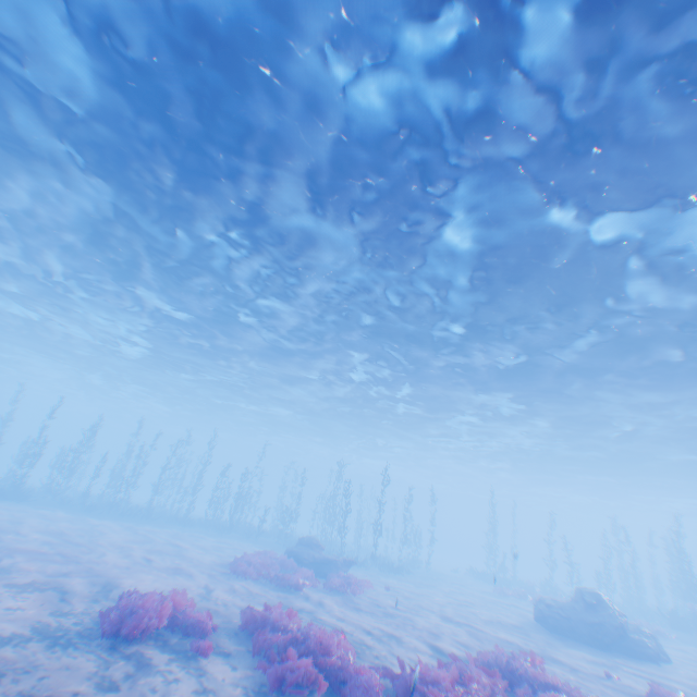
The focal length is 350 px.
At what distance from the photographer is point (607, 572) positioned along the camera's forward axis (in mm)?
31078

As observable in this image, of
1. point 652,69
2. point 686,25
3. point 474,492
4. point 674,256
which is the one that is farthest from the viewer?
point 474,492

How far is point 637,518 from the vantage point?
2628 inches

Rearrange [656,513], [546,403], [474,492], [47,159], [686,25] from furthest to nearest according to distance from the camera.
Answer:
[474,492]
[656,513]
[546,403]
[47,159]
[686,25]

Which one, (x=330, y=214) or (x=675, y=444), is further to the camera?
(x=675, y=444)

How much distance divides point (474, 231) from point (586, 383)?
47.3 feet

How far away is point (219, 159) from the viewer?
1130 cm

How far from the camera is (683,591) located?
2647 centimetres

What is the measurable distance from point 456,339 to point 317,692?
15344 mm

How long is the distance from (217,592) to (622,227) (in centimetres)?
1806

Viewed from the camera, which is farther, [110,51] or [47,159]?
[47,159]

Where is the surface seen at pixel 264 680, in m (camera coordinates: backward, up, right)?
(-6.98, -6.64, -1.69)

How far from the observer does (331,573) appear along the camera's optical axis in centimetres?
1881

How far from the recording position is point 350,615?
12.7 metres

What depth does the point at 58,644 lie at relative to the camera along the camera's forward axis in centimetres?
678

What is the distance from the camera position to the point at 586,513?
73250mm

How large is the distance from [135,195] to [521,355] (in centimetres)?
1958

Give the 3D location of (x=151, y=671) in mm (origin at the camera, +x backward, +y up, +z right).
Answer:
(-6480, -6005, -3655)

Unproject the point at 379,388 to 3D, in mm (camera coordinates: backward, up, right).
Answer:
(-27828, -3174, 2478)

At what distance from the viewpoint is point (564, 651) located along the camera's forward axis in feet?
45.2

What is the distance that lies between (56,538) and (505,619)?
21.8m

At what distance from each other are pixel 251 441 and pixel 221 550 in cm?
4899

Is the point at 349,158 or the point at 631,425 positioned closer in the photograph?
the point at 349,158
